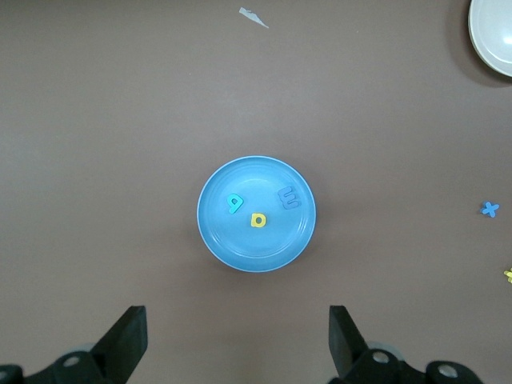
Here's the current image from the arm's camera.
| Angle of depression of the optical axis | 83 degrees |
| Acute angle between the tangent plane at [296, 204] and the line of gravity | 77 degrees |
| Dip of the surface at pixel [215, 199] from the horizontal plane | 20 degrees |
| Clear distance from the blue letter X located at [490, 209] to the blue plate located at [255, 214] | 11.6 in |
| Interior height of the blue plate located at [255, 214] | 0.8 in |
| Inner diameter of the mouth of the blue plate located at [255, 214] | 7.3 in |
